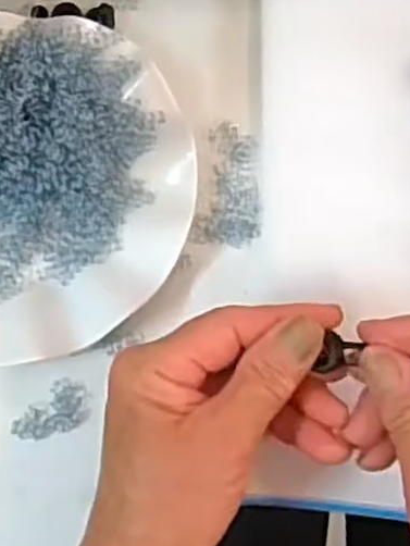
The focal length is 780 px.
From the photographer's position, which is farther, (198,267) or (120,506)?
(198,267)

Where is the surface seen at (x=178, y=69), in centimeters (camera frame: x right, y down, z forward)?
(-1.5, -11.5, 43.0)

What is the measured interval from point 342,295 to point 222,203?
0.249 ft

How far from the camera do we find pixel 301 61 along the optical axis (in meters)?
0.431

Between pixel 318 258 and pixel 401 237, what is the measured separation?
4.3 centimetres

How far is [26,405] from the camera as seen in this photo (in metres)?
0.378

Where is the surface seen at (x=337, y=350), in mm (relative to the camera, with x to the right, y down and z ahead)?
(53, 30, 323)

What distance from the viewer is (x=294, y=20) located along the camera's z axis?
43.7cm

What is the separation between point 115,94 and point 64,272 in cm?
9.7

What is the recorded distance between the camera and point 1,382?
380 millimetres

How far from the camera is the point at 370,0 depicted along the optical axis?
1.451ft

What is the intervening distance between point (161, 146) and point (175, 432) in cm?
15.8

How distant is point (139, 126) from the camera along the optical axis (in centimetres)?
39.7

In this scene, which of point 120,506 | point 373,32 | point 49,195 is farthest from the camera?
point 373,32

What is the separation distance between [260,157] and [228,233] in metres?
0.046

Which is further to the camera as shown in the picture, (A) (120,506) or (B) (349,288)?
(B) (349,288)

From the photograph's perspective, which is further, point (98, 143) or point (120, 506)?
point (98, 143)

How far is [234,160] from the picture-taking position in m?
0.416

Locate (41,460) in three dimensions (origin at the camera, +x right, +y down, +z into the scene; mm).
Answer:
(-78, 88, 374)

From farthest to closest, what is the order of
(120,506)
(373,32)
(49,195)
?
(373,32) > (49,195) > (120,506)

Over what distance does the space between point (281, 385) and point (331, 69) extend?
203mm

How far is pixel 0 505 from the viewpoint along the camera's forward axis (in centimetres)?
36.9

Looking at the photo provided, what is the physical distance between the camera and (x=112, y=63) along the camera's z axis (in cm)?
40.2
